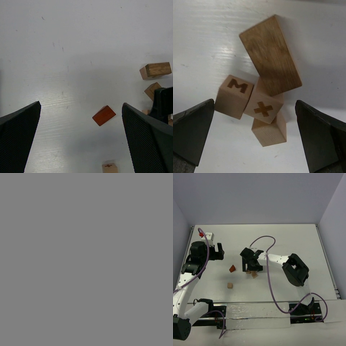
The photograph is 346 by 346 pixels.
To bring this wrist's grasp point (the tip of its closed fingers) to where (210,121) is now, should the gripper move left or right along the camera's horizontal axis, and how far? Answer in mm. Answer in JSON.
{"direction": "left", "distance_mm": 43}

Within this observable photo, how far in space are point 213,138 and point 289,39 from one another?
0.577 feet

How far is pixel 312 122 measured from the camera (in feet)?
0.335

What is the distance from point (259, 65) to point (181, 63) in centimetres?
9.8

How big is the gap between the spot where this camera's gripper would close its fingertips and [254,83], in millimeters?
22

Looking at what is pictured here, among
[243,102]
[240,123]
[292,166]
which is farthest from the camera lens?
[292,166]

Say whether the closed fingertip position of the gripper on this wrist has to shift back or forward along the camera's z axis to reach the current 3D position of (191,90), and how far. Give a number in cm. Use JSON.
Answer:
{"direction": "forward", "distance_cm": 2.4}

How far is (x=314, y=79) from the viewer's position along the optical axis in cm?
14.6

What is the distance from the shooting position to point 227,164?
9.52 inches

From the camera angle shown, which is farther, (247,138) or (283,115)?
(247,138)

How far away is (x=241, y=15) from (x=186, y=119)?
0.316 ft

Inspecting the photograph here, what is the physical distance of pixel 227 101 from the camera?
13.7 centimetres

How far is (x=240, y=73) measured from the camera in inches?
6.04

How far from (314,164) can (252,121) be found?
0.328 ft

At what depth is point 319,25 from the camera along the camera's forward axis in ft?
0.396

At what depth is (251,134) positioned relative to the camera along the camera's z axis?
198mm

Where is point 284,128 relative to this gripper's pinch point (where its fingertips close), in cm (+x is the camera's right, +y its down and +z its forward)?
(3.3, 2.9, 1.1)

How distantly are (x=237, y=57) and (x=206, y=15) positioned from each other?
0.047 m

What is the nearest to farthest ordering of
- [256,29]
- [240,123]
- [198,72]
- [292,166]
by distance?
[256,29]
[198,72]
[240,123]
[292,166]

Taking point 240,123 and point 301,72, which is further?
point 240,123

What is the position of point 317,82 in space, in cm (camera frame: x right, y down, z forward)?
(6.0, -0.4, 14.7)

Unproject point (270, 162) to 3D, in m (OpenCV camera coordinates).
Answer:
(0.017, 0.121, 0.224)

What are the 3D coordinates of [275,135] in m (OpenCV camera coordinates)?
(0.017, 0.052, 0.151)

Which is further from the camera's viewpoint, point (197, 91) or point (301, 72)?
point (197, 91)

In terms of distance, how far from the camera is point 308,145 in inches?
4.36

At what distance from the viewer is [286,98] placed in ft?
0.529
